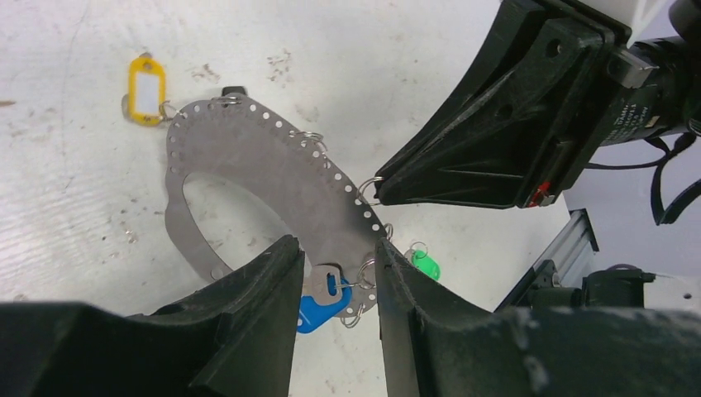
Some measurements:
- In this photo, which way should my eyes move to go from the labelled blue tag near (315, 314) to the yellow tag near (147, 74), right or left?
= left
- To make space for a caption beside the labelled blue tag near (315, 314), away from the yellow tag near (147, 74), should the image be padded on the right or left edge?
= right
